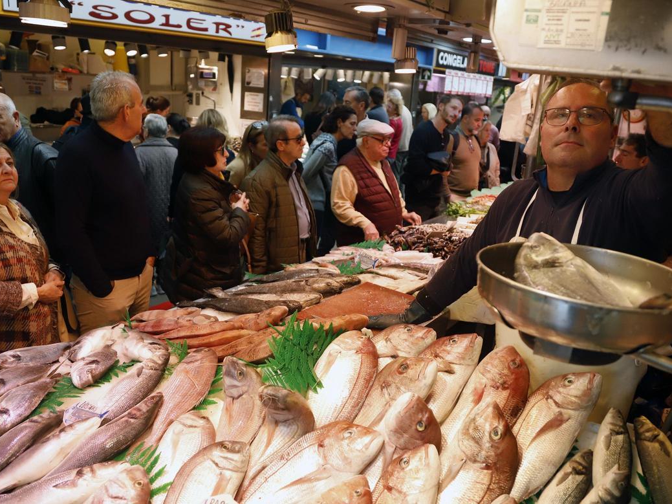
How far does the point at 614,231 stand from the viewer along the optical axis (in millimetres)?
2393

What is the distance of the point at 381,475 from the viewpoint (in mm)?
1761

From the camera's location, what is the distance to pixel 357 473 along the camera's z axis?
1.74 m

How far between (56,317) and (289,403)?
2801mm

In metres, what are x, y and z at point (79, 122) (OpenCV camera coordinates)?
(-3.34, -1.68, 7.27)

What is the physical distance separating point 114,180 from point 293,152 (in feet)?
6.12

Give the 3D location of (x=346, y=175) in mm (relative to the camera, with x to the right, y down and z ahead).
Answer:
(110, -826, 6046)

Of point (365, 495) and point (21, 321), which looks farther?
point (21, 321)

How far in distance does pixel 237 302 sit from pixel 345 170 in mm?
2945

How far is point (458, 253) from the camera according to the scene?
2843mm

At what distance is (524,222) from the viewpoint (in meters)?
2.73

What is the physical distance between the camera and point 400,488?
1625 mm

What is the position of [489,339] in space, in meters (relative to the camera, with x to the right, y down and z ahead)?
(0.89, 0.51, 3.28)

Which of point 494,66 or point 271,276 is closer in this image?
point 271,276

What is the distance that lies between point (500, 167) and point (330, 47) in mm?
4640

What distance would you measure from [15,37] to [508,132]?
6119 mm

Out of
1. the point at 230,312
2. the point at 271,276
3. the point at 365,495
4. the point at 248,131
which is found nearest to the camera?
the point at 365,495

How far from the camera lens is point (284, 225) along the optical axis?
5.46m

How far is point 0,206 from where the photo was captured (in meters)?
3.60

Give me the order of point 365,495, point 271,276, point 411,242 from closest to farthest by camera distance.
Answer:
point 365,495 < point 271,276 < point 411,242

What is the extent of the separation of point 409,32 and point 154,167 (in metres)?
6.39

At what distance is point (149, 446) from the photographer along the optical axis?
6.58 feet

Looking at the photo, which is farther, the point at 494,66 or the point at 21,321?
the point at 494,66
